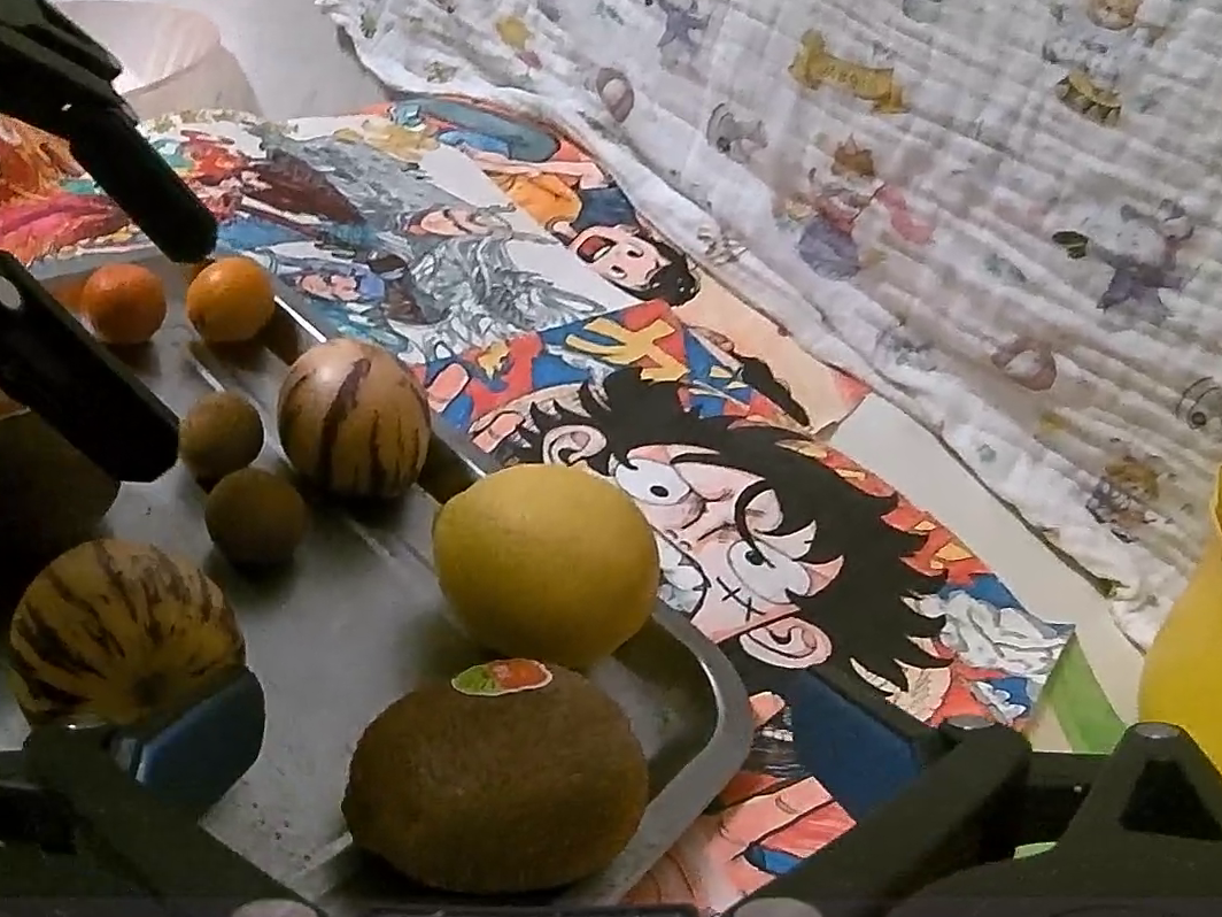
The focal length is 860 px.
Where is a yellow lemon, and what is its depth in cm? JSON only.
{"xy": [547, 559], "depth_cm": 22.2}
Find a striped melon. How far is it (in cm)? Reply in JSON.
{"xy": [348, 408], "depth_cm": 25.5}
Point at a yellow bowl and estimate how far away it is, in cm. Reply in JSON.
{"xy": [1216, 678], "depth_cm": 22.5}
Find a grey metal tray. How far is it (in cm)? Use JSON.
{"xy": [348, 626], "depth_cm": 23.6}
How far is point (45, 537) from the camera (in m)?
0.200
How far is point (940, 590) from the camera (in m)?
0.322
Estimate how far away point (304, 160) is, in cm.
46.2
